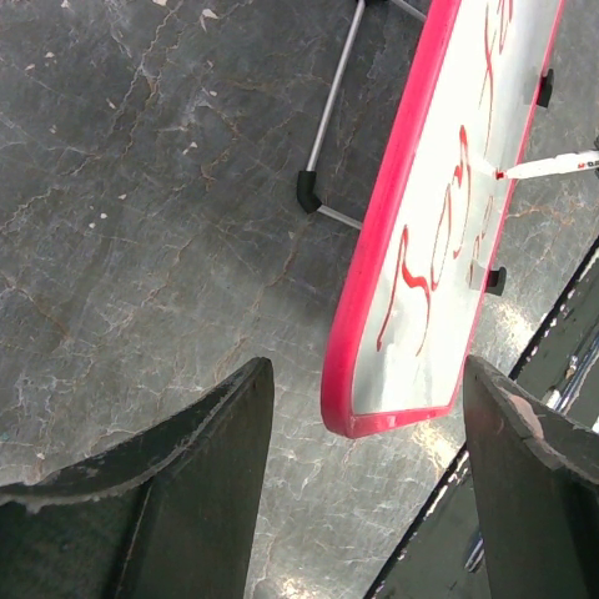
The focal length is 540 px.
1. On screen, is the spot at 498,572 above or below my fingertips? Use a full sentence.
The spot at 498,572 appears below the fingertips in the image.
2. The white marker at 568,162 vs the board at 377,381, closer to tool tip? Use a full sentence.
The fingertips lie closer to one of the white marker at 568,162 and the board: the board.
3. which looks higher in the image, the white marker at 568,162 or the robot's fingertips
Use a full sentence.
In the image, the white marker at 568,162 appears higher than the robot's fingertips.
